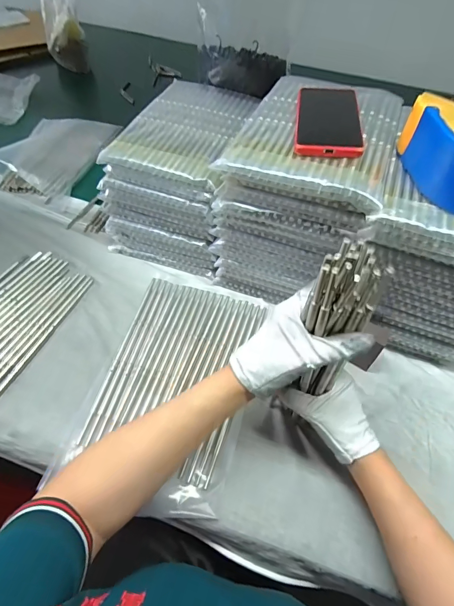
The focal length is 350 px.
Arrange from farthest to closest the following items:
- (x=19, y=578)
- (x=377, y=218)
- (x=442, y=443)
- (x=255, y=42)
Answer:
(x=255, y=42) → (x=442, y=443) → (x=377, y=218) → (x=19, y=578)

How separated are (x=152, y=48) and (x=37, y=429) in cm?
111.3

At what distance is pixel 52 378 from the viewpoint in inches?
17.60

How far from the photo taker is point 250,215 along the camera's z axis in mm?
436

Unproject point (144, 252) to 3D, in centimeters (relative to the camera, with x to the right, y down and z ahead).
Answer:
(-13.7, -8.4, 58.7)

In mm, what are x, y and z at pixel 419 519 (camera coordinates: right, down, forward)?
(176, 199, 323)

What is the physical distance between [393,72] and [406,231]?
633 mm

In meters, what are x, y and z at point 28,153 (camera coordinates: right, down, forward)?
(-0.401, -0.303, 0.711)

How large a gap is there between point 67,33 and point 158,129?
69.8 centimetres

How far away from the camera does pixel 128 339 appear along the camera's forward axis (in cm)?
49.1

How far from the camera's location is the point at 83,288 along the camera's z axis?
55.1 centimetres

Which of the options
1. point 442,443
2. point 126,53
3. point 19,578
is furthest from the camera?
point 126,53

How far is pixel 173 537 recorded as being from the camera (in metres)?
0.407

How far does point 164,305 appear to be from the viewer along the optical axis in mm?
534

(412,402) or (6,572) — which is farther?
(412,402)

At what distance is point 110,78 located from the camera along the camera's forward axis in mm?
1045

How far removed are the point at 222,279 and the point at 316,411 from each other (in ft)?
0.899

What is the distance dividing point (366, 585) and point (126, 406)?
312mm

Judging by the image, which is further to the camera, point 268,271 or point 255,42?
point 255,42

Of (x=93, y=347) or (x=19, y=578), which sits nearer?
(x=19, y=578)

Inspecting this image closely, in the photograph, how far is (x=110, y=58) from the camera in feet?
3.358

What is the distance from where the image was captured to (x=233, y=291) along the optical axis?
566mm

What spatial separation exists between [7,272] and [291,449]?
495mm
